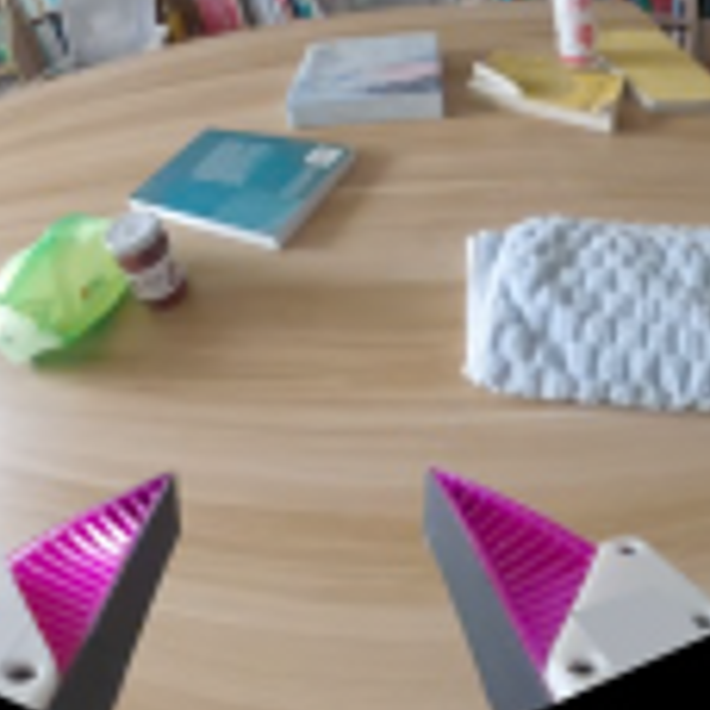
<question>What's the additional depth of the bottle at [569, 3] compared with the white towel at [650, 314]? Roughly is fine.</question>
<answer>My estimate is 0.21 m.</answer>
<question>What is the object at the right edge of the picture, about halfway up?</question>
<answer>It is a folded, pale towel-like cloth with a bumpy texture.</answer>
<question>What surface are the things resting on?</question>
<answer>A light wooden table</answer>
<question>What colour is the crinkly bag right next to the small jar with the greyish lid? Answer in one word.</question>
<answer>Green</answer>
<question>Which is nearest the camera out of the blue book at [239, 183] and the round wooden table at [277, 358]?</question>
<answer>The round wooden table is closer.</answer>
